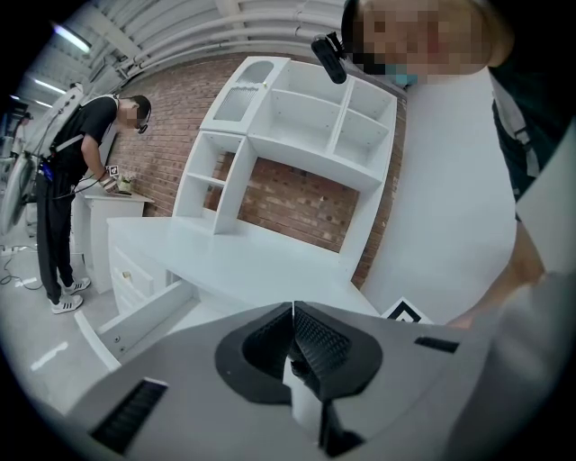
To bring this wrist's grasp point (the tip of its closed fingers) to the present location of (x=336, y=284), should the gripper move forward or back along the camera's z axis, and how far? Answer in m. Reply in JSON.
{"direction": "forward", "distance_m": 0.399}

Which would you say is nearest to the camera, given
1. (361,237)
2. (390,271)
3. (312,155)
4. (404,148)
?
(312,155)

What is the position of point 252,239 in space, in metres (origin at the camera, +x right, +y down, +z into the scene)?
(-0.215, 0.047, 0.774)

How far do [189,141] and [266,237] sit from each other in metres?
1.049

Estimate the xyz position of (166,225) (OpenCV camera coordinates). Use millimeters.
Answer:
(-531, -24, 472)

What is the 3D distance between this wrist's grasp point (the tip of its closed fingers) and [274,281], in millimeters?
300

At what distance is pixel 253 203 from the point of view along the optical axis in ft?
2.916

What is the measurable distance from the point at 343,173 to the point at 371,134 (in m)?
0.332

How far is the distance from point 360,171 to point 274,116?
644 millimetres

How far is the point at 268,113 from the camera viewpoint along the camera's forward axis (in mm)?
637

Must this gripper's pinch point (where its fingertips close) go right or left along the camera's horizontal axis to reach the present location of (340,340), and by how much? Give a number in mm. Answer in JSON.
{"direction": "right", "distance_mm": 18}

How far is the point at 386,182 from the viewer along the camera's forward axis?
2.795 ft

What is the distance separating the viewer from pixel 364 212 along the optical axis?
0.664 metres

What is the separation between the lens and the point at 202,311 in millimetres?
309

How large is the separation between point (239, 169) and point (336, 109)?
0.597 m

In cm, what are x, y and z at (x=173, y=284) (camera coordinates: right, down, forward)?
(-27.8, 12.9, 25.4)

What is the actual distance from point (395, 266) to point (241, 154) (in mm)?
1065

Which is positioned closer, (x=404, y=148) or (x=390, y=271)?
(x=390, y=271)

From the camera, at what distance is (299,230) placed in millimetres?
900

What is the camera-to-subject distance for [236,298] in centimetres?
26.1

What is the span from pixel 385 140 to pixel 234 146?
2.756 ft

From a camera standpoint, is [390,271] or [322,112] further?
[390,271]

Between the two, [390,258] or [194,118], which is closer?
[390,258]

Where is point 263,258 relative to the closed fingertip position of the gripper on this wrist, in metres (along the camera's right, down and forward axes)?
(-0.113, 0.059, 0.423)

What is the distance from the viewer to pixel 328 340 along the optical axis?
0.063 meters

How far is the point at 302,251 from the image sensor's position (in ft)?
2.671

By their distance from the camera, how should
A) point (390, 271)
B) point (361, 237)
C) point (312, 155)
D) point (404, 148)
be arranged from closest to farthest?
1. point (312, 155)
2. point (361, 237)
3. point (390, 271)
4. point (404, 148)
